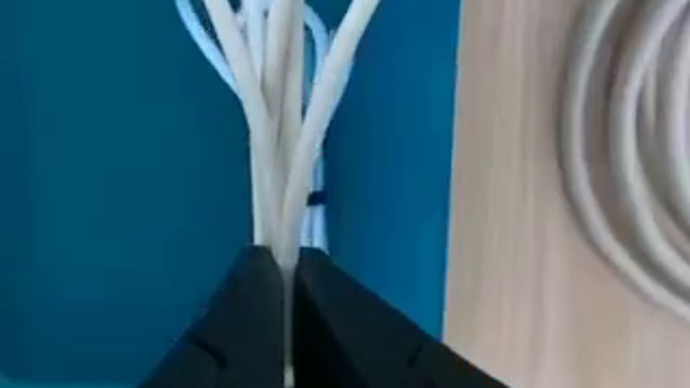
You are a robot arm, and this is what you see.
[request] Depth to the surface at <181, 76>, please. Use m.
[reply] 0.191m
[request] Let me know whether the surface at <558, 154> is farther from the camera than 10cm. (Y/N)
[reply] Y
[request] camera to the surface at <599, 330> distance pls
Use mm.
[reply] 229mm
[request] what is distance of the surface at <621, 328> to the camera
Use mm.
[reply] 231mm
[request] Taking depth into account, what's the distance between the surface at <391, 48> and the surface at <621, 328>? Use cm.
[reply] 11.8cm
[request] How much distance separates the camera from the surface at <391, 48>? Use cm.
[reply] 17.1cm
